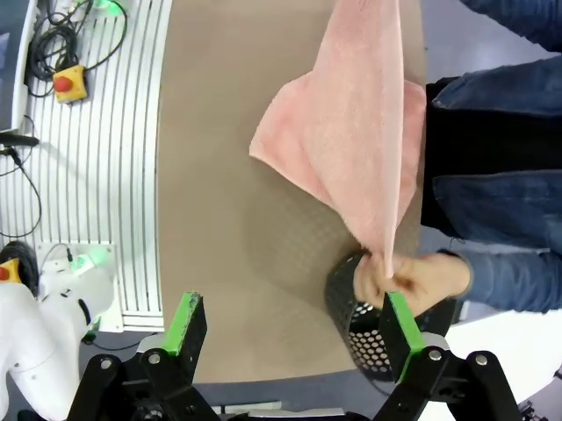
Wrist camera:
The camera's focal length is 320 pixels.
3D dist the surface at 279,207 to the surface at 87,84 (millimeters):
580
farther item, the surface at 94,300 vs the surface at 496,331:
surface at 496,331
the surface at 87,84 depth estimate (millimeters):
647
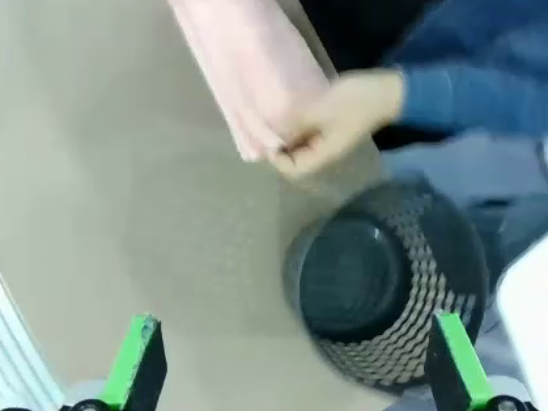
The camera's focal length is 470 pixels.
3D dist the towel at 226,9 to the basket at 383,284 (millimeters):
475
farther item, the towel at 226,9 vs the basket at 383,284:
basket
the surface at 51,170 depth estimate (millimeters):
632
